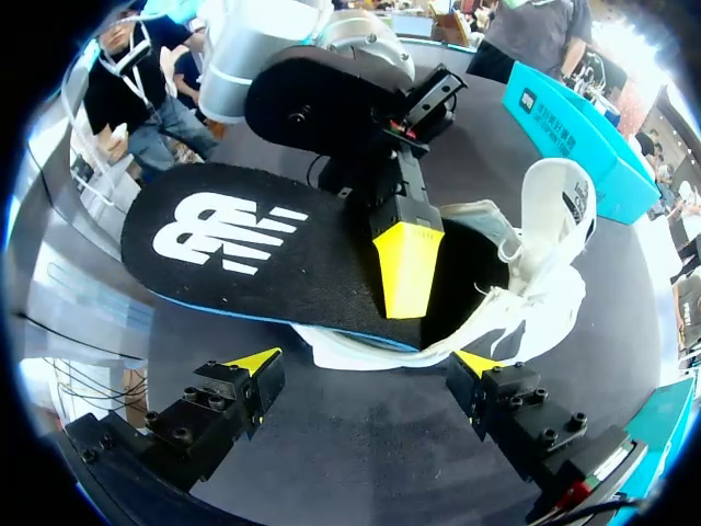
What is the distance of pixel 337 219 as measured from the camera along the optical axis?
0.098 metres

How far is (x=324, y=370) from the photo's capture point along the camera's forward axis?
192 mm

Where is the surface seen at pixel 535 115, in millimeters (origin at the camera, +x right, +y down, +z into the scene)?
(353, -322, 300)

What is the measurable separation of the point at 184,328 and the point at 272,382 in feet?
0.681

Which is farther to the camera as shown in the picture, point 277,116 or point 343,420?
point 343,420

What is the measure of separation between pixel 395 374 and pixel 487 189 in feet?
0.868

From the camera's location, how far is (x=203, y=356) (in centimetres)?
19.3

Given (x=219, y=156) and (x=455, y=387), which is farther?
(x=219, y=156)

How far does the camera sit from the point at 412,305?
0.323 ft

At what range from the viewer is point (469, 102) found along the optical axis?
0.391 metres

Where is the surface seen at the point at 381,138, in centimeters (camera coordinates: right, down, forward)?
(0.8, -6.7, 10.4)

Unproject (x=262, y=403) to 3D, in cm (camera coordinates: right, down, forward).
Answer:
(-4.3, 5.6, 7.7)

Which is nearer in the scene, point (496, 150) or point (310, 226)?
point (310, 226)

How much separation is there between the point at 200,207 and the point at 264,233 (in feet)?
0.092

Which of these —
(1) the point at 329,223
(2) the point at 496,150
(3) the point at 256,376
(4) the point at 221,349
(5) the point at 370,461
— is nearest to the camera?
(3) the point at 256,376

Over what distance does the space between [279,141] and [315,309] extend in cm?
10.5

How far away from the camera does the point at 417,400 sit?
0.590 feet

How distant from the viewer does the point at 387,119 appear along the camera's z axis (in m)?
0.103

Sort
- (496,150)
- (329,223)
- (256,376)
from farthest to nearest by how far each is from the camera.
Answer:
(496,150)
(329,223)
(256,376)

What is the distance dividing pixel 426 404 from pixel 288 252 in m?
0.181

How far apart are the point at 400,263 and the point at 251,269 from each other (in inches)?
2.26

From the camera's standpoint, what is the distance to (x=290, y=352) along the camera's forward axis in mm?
199

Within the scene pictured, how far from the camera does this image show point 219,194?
0.238ft
